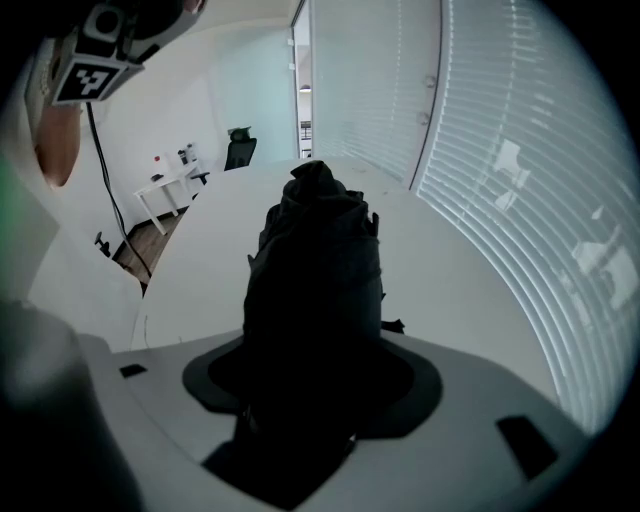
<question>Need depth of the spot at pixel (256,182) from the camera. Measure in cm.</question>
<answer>38 cm.</answer>
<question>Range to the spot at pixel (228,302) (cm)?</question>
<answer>15 cm.</answer>
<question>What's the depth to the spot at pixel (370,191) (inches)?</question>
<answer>14 in.</answer>
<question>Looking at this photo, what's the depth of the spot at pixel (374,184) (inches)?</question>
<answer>15 in.</answer>
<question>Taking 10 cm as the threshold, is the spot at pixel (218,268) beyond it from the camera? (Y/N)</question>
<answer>Y.</answer>
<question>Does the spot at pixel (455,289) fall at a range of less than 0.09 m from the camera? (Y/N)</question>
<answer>N.</answer>
